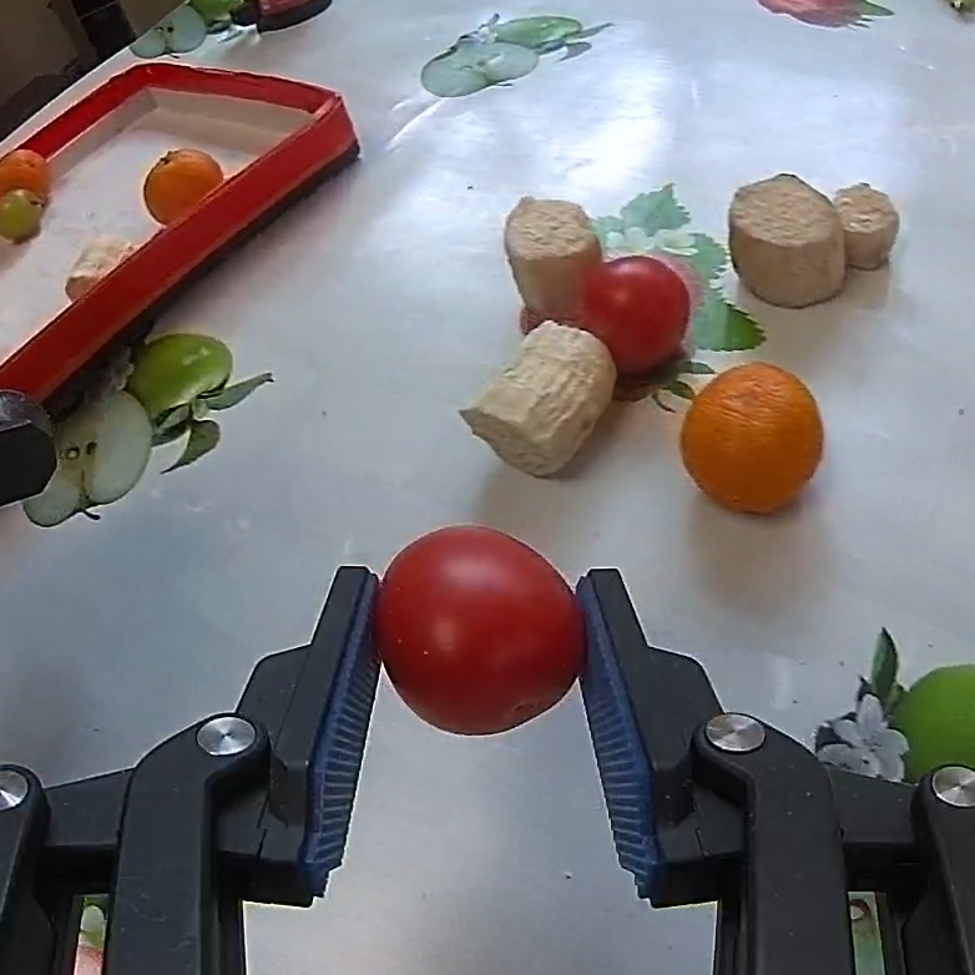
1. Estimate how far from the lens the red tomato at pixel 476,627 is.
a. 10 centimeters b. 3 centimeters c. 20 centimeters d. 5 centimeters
a
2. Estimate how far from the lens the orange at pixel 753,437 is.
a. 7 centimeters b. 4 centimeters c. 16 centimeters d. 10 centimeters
c
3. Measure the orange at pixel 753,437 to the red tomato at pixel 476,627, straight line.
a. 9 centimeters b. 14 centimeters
a
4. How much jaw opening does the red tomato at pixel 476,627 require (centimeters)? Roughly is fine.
3 centimeters
